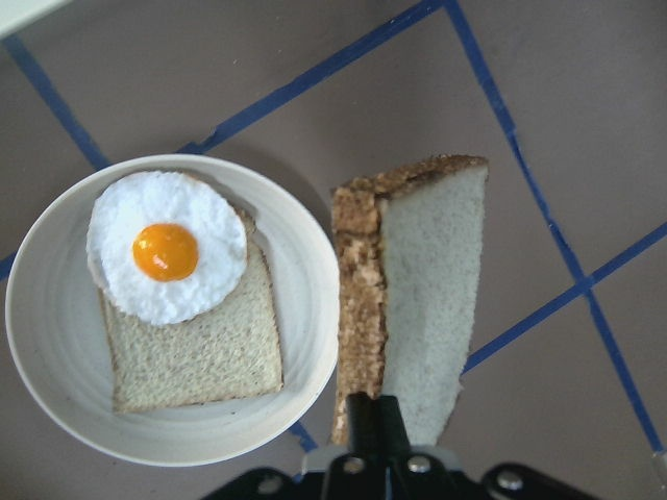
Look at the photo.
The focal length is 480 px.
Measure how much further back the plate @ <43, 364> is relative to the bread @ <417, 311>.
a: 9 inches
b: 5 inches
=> b
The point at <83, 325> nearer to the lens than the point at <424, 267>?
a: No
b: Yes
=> a
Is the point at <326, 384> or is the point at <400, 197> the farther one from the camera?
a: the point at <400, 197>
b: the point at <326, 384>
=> b
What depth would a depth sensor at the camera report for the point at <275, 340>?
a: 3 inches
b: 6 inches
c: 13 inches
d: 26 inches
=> c
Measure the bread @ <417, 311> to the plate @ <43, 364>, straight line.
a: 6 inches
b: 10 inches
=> b
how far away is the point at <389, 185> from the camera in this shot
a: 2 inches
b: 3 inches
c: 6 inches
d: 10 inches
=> c
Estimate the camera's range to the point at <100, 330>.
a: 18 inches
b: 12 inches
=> b
